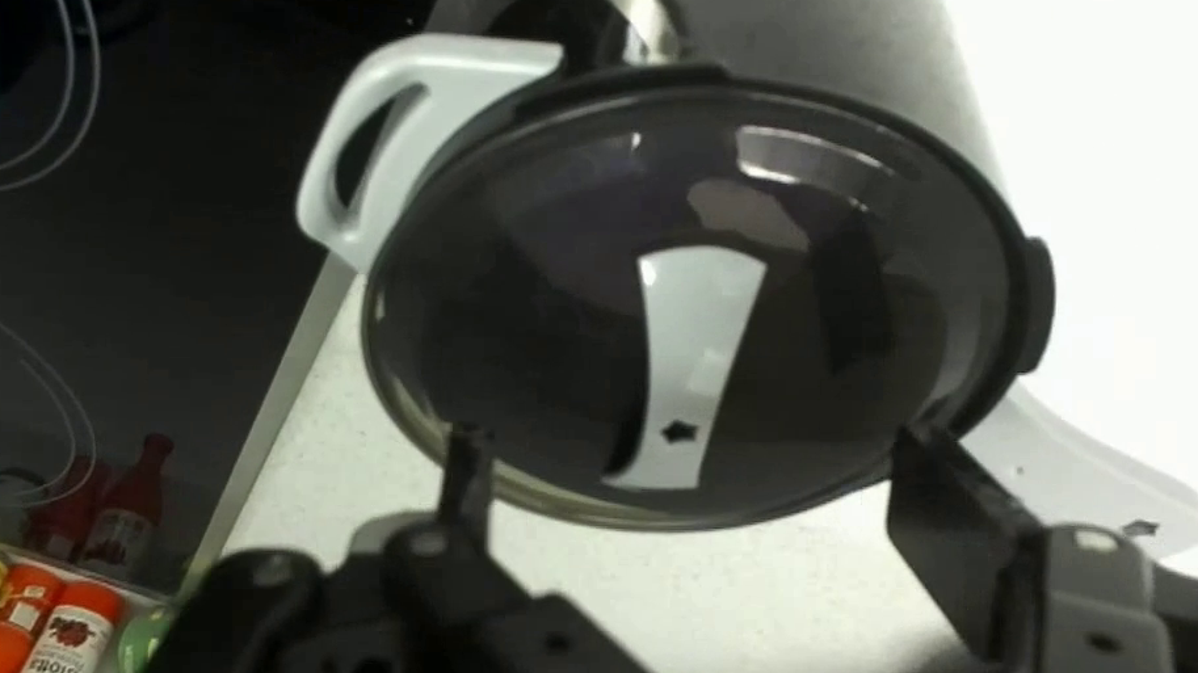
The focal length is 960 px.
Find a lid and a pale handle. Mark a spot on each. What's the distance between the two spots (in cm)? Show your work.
Lid: at (694, 277), depth ≈ 14.3 cm
Pale handle: at (449, 74), depth ≈ 14.4 cm
Difference in the image plane ≈ 4.8 cm
Depth difference = 14.4 - 14.3 = 0.1 cm
Straight-line distance = sqrt(difference in the image plane^2 + depth difference^2) = sqrt(4.8^2 + 0.1^2) = 4.8 cm
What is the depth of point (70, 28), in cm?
24.0
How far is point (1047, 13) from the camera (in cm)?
20.2
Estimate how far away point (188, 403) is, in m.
0.364
